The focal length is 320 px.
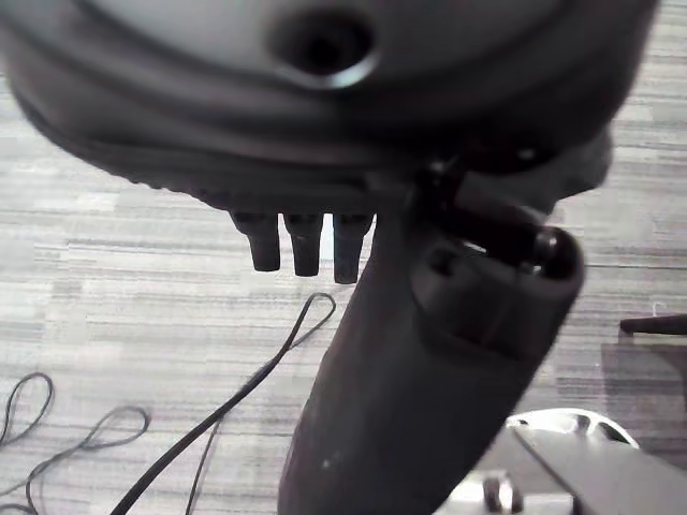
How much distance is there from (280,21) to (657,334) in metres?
0.863

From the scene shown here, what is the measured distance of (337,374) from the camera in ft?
0.279

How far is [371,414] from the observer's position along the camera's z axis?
0.252ft

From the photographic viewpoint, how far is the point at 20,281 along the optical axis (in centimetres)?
74.9

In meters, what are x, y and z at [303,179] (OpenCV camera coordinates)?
(-0.008, -0.018, 0.064)

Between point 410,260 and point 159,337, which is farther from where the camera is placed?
point 159,337

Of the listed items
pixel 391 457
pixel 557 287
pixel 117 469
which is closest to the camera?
pixel 557 287

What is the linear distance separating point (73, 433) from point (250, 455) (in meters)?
0.381

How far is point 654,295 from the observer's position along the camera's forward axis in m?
0.641

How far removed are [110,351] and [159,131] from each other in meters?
0.832

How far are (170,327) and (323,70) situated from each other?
2.549 ft

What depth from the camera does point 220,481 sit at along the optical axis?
0.643 meters

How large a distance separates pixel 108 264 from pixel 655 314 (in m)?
1.154

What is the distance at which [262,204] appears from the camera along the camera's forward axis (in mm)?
75

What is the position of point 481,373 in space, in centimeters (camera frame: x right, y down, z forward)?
(2.5, 2.0, 6.1)

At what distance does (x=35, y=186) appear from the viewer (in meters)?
0.796

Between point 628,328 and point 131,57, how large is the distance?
0.838 m

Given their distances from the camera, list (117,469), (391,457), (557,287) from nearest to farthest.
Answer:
(557,287), (391,457), (117,469)

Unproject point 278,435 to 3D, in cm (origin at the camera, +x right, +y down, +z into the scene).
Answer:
(-13.4, 33.2, 65.4)

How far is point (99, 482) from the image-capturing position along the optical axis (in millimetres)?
653

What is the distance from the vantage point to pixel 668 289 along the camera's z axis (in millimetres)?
642

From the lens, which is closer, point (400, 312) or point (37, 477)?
point (400, 312)
